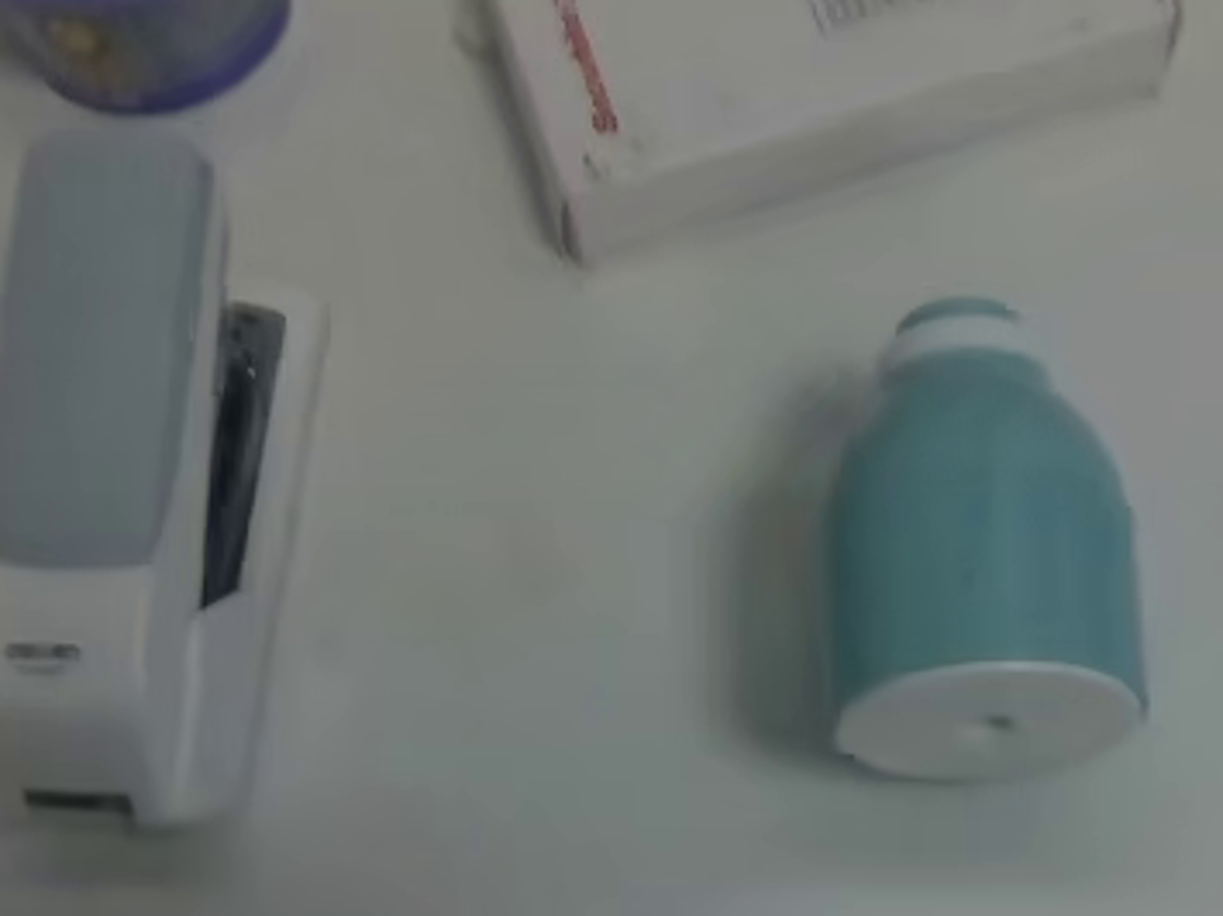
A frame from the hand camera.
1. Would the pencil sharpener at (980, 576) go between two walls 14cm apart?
yes
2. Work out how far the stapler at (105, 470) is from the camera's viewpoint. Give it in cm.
40.2cm
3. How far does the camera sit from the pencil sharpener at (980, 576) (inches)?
14.5in
